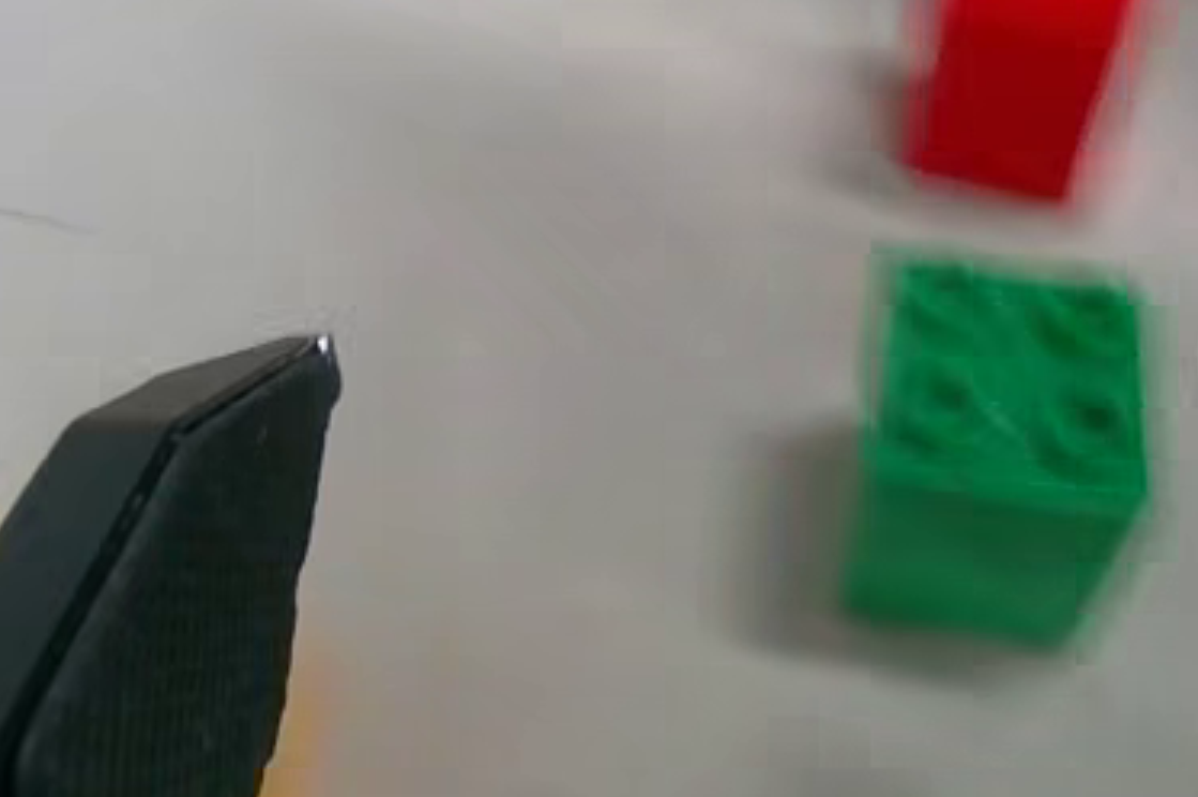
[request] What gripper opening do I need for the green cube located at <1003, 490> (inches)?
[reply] 1.1 inches
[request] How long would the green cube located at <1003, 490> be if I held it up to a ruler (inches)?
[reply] 1.6 inches end to end.
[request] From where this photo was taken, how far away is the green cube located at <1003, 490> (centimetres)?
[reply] 12.9 centimetres or so.
